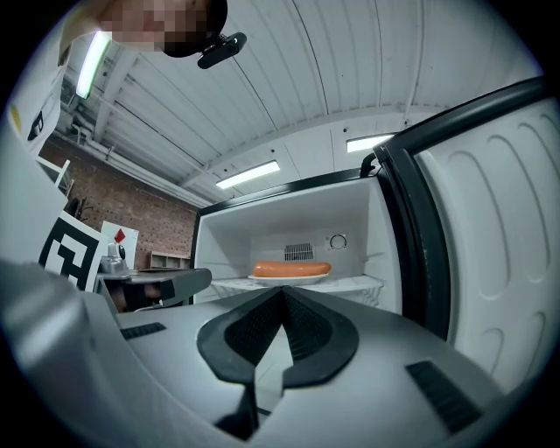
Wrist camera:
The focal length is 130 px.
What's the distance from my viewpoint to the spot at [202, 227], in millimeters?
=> Approx. 290 millimeters
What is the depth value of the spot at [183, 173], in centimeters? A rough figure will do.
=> Approx. 227 centimeters
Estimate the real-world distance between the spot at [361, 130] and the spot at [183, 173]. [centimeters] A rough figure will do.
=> Approx. 332 centimeters
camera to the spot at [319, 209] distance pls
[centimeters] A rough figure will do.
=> Approx. 26 centimeters
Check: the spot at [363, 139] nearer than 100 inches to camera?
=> Yes
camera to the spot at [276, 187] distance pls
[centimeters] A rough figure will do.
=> Approx. 24 centimeters
